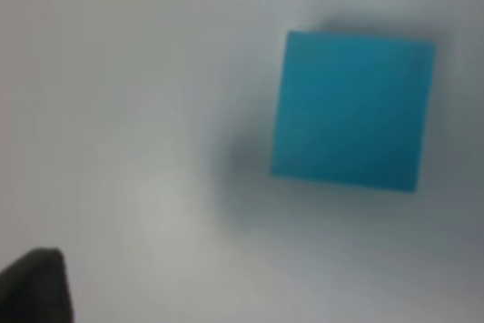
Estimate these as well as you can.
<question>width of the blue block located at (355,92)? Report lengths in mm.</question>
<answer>39 mm</answer>
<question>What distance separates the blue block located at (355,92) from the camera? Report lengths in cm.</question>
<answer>15 cm</answer>
